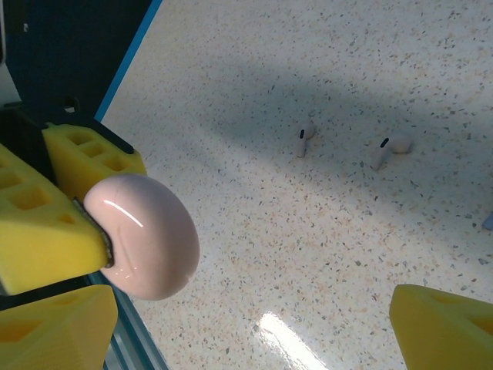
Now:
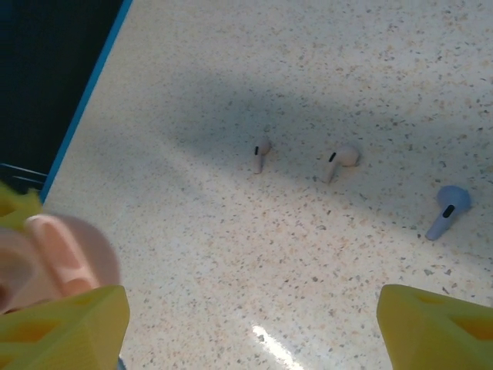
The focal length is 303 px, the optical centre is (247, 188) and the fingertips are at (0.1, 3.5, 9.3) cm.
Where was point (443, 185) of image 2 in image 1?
out of view
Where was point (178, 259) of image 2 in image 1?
[212, 238]
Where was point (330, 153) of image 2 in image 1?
[382, 139]
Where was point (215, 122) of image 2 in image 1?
[256, 105]
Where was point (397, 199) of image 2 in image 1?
[452, 187]
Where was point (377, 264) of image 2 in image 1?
[426, 251]
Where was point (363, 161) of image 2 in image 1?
[416, 149]
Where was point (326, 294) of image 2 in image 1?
[369, 279]
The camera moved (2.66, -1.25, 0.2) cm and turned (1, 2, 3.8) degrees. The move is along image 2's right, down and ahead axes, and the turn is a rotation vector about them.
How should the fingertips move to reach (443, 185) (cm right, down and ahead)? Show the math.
Match in image 1: out of view, so can't triangulate
Estimated depth ≈ 17.8 cm
Right of the camera ≈ 11.7 cm
Down from the camera ≈ -0.2 cm
From the fingertips = (right, down, depth) - fingertips = (11.7, -0.2, 17.8) - (0.1, 3.5, 9.3) = (11.6, -3.7, 8.5) cm
If I closed now, would that point be between the fingertips? no
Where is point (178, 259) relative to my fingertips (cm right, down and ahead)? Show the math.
Match in image 1: (212, 238)
Lens distortion: small
With the camera's turn undone = (212, 238) rotated by (-1, -2, -3.8) degrees = (205, 246)
Shift in x = 205 - 178 = 27 px
Pixels from centre = 205 - 247 = -42 px
Depth = (focal length · move right - pixels from centre · move ahead) / shift = (303 · 2.66 - (-42) · 0.2) / 27 = (805.98 - (-8.4)) / 27 = 814.38 / 27 = 30.2 cm
Right of the camera = (x - centre x) · depth / focal length = (178 - 247) · 30.2 / 303 = -6.9 cm
Down from the camera = (y - centre y) · depth / focal length = (259 - 188) · 30.2 / 303 = 7.1 cm
From the fingertips = (right, down, depth) - fingertips = (-6.9, 7.1, 30.2) - (0.1, 3.5, 9.3) = (-7.0, 3.6, 20.9) cm
If I closed now, would that point be between the fingertips? no
